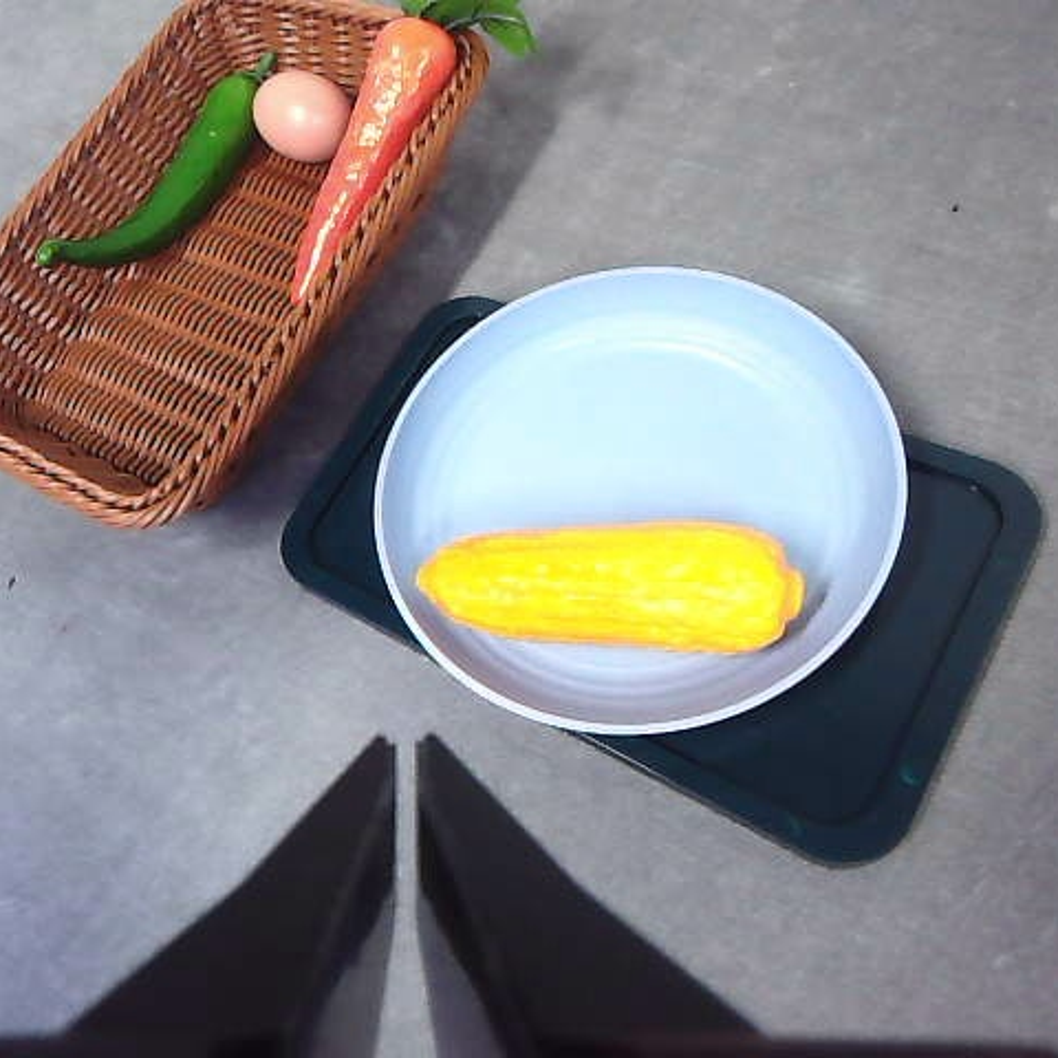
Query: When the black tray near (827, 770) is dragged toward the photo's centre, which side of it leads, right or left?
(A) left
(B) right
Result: A
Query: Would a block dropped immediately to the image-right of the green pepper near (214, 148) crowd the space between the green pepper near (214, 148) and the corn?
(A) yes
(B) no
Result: A
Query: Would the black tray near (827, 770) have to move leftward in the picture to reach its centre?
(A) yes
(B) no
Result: A
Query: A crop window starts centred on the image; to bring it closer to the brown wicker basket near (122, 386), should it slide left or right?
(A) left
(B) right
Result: A
